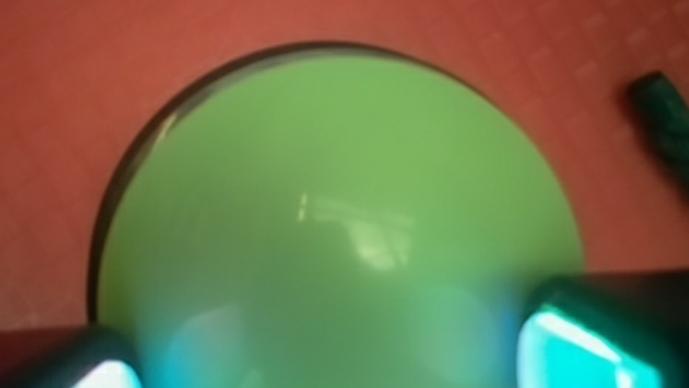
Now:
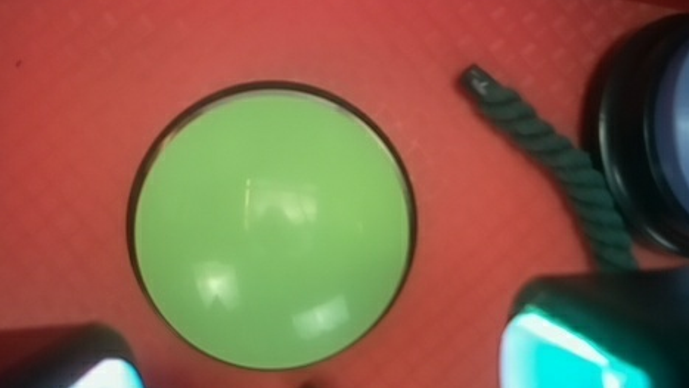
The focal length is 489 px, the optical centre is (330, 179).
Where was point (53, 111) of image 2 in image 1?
[5, 43]
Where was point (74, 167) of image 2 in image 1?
[23, 136]
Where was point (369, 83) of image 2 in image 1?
[498, 75]
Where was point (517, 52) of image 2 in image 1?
out of view
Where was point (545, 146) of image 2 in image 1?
out of view
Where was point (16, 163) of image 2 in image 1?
out of view
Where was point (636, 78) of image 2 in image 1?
out of view
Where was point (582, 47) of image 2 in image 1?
out of view
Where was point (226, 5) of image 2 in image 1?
out of view
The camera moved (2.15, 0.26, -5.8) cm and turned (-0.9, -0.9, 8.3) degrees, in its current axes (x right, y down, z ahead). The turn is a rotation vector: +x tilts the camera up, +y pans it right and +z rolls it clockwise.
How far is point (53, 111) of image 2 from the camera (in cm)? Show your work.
Match in image 1: (5, 43)
Lens distortion: too large to triangulate
Estimated depth: about 15.2 cm
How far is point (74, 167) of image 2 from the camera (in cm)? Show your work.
Match in image 1: (23, 136)
Lens distortion: too large to triangulate
Estimated depth: about 15.2 cm
